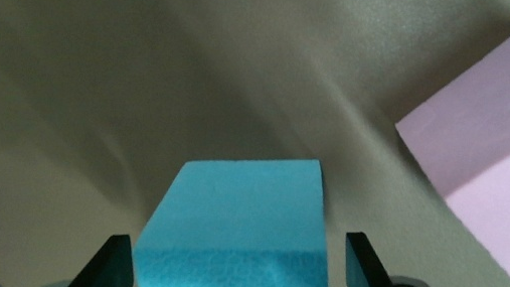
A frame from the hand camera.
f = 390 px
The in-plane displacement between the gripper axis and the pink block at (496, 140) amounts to 7.4 cm to the right and 5.5 cm up.
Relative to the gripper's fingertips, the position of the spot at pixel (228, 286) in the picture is lower.
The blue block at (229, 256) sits 5.4 cm from the gripper's fingertips.
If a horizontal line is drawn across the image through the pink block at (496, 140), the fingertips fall below it.
